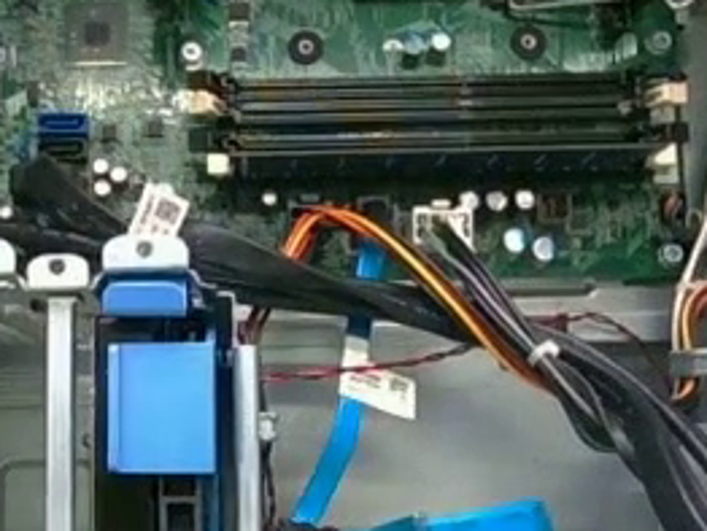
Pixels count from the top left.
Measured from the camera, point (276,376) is 36.3 cm away.
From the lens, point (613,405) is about 30.1 cm away.
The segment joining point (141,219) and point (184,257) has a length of 7.7 cm.
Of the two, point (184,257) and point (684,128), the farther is point (684,128).
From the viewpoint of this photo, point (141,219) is 28.5 cm away.
